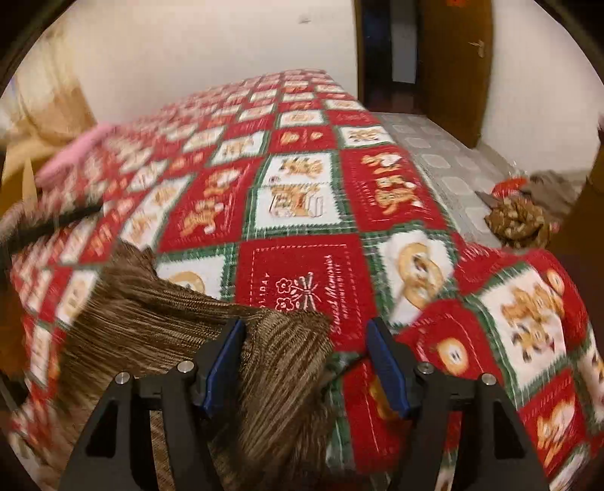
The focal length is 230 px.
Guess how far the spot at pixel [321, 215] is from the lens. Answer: 19.3 centimeters.
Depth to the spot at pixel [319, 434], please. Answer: 9.3 centimeters.
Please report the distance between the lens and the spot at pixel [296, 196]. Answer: 21.4 centimeters.
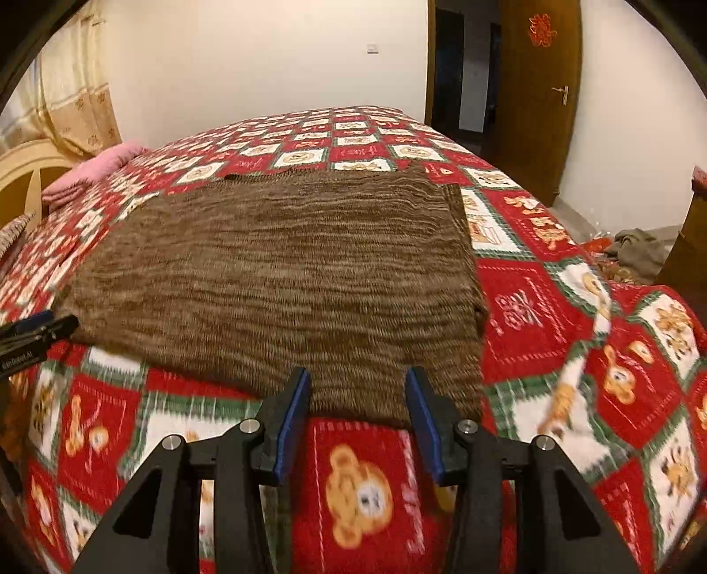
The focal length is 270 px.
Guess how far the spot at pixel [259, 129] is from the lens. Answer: 67.6 centimeters.
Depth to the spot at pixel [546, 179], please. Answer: 151.4 centimeters.
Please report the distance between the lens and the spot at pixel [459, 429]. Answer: 7.1 centimeters.
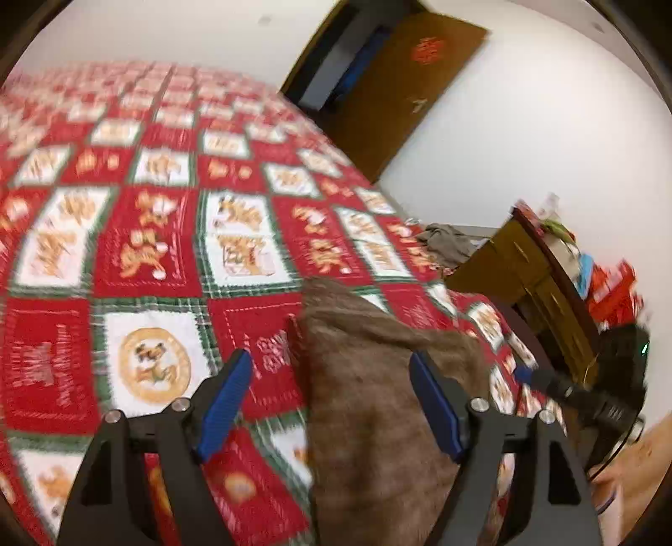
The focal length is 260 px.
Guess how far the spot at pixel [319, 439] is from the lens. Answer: 15.7 centimeters.
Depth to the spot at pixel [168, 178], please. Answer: 25.0 centimeters.
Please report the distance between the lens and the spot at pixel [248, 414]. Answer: 15.0 centimeters.
